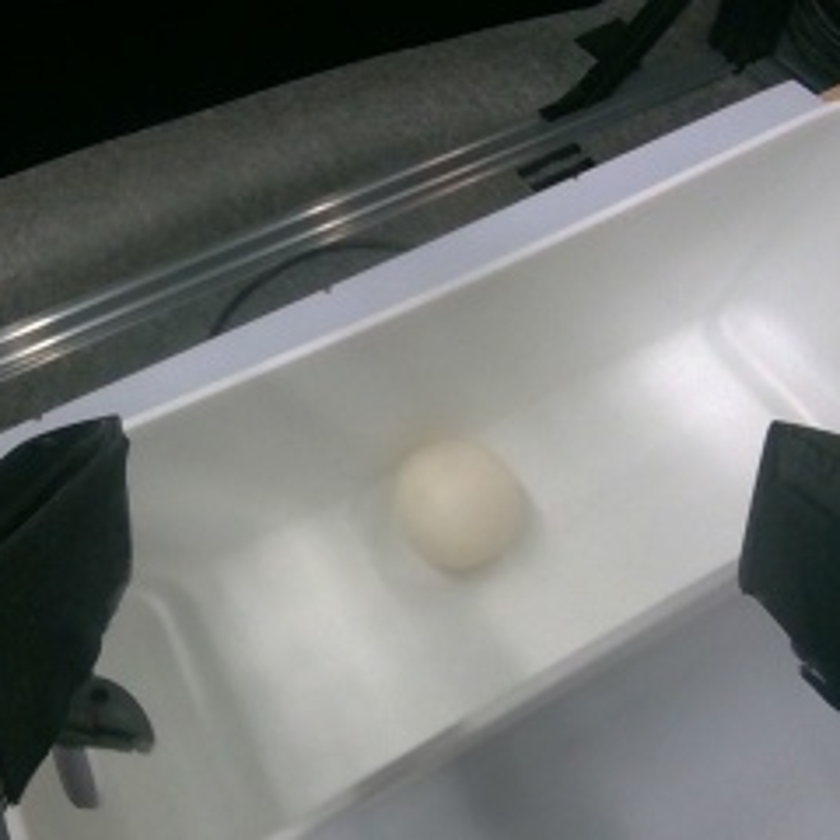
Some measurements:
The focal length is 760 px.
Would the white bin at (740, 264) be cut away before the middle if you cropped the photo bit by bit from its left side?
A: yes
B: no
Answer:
B
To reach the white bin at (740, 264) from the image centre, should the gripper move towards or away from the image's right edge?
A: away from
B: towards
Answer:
B
